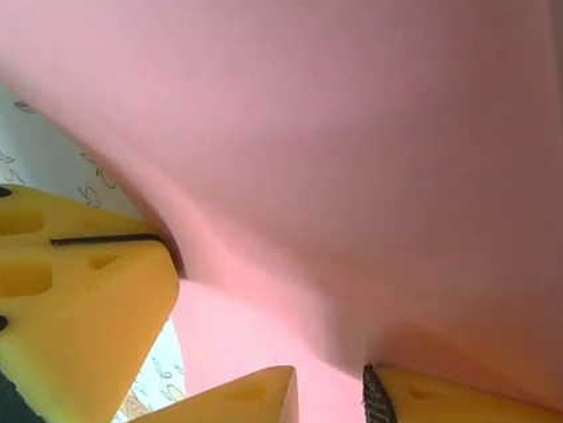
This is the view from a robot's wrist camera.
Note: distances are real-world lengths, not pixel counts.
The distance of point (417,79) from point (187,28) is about 0.04 meters.
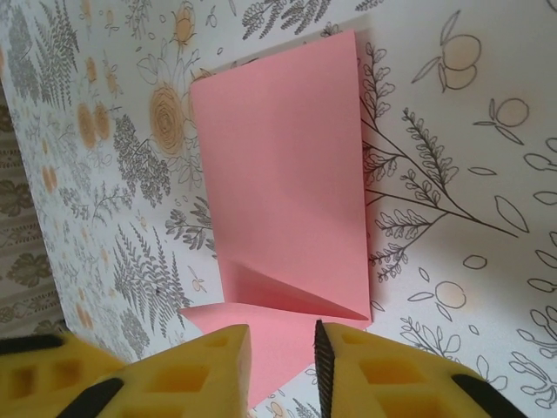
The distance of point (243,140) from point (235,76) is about 0.03 meters.
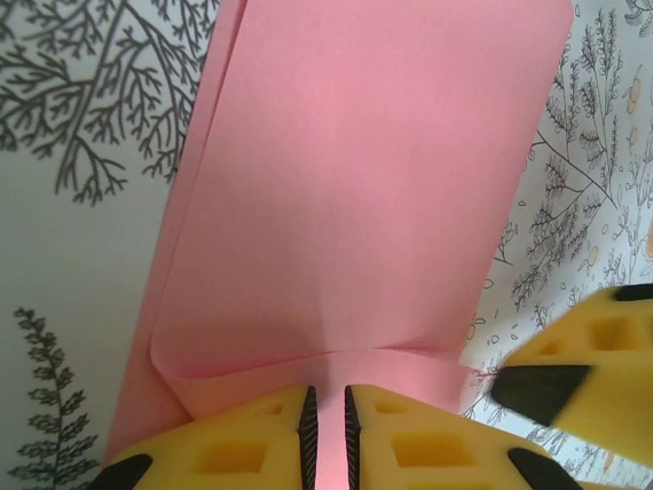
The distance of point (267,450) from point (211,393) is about 0.02 meters.
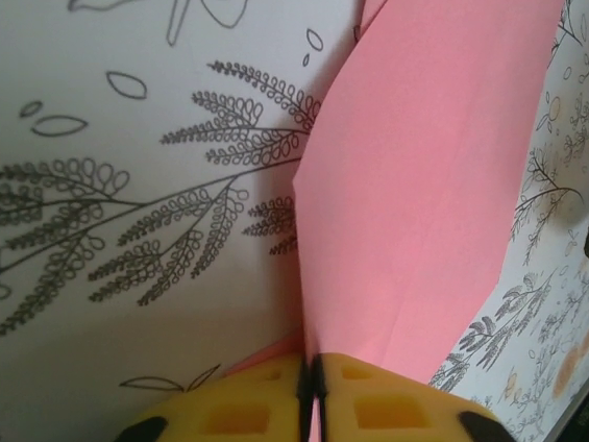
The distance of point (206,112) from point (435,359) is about 0.11 meters.
